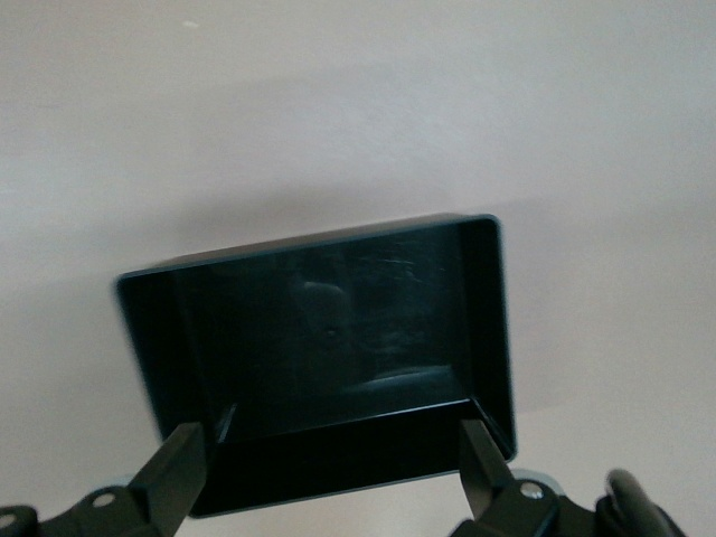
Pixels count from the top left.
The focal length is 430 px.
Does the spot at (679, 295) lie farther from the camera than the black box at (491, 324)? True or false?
true
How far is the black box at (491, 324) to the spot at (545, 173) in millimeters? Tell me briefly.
Approximately 169 millimetres.
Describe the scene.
An empty, dark rectangular box with an open top sits at a slight tilt on a plain, pale surface. Two black gripper fingers reach in from the bottom edge of the view, close to the box's near side.
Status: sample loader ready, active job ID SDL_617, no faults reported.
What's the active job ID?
SDL_617
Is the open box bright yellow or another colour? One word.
Black
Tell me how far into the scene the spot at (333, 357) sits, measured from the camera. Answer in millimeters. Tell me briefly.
It's roughly 461 millimetres from the lens.
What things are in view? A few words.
Black box, gripper fingers, pale surface
